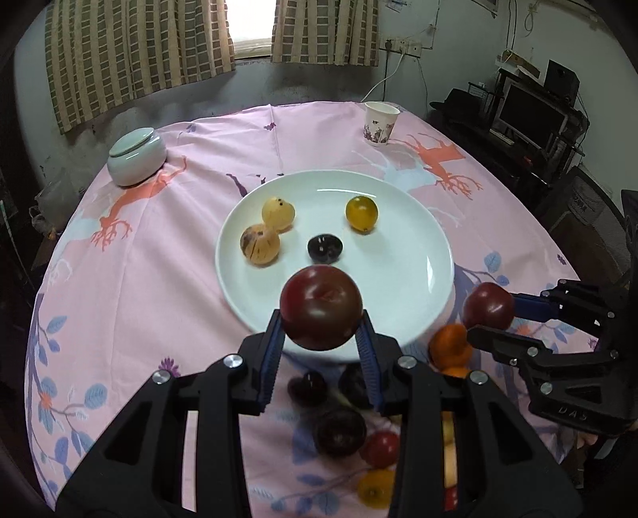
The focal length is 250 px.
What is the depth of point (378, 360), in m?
0.08
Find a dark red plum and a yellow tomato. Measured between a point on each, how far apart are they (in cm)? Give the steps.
Dark red plum: at (321, 307), depth ~ 9.8 cm
Yellow tomato: at (362, 213), depth ~ 27.6 cm
Difference in the image plane ~ 8.3 cm
Depth difference = 27.6 - 9.8 = 17.8 cm
Total distance = sqrt(difference in the image plane**2 + depth difference**2) = sqrt(8.3**2 + 17.8**2) = 19.6 cm
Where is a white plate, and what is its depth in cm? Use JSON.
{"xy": [399, 287], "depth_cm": 24.9}
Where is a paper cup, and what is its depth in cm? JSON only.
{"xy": [380, 118], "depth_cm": 41.2}
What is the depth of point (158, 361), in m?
0.19
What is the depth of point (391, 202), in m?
0.32
